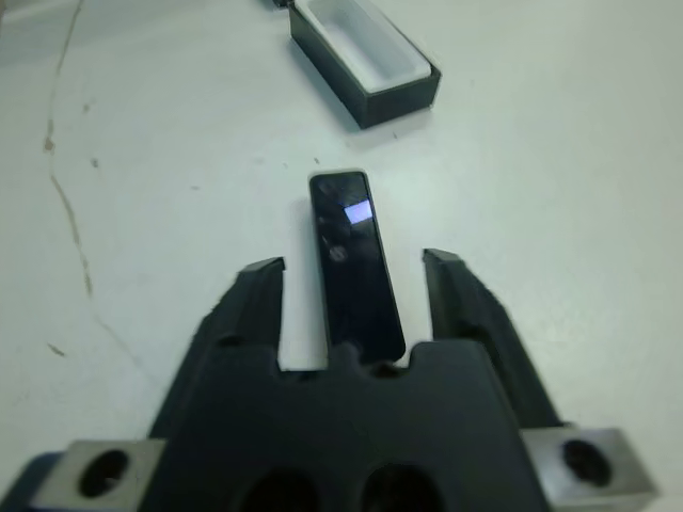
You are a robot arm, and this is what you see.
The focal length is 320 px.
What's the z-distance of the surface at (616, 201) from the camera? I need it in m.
0.159 m
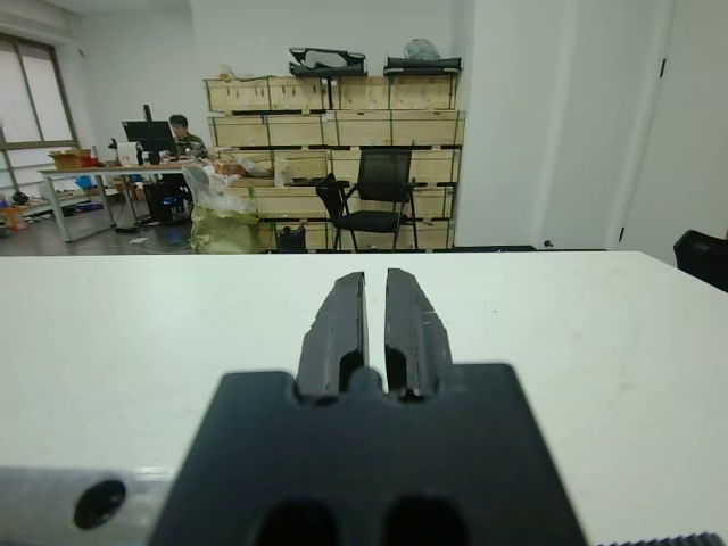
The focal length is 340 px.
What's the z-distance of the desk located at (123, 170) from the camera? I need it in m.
2.831 m
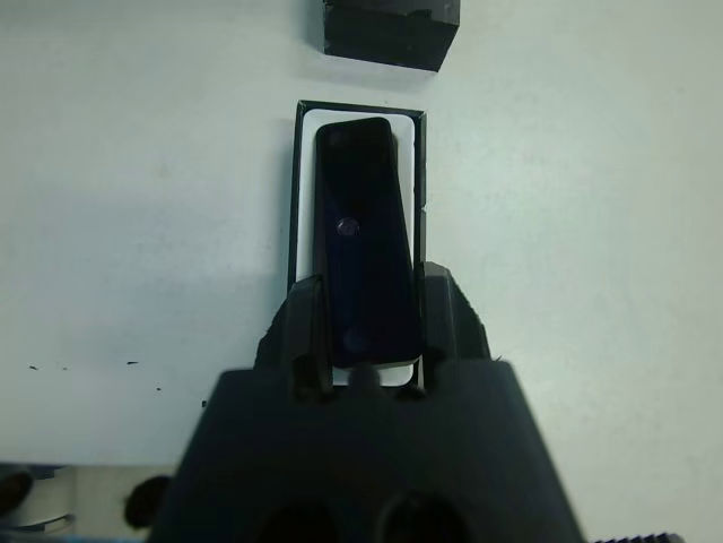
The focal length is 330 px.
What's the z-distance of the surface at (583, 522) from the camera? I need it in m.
0.140 m
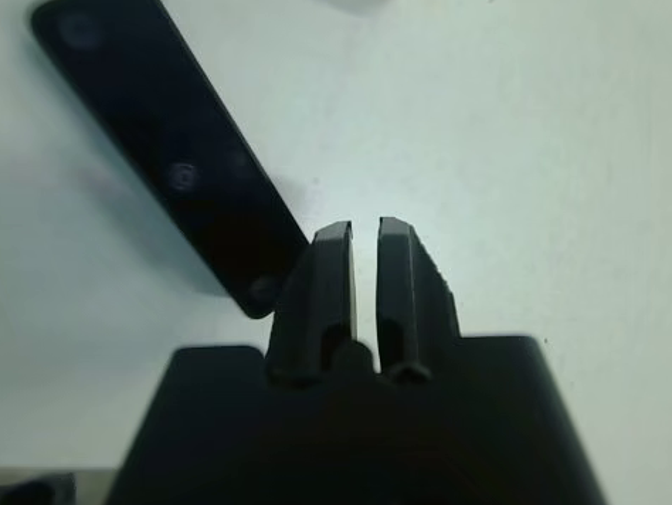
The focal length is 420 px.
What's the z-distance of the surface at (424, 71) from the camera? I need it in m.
0.149 m
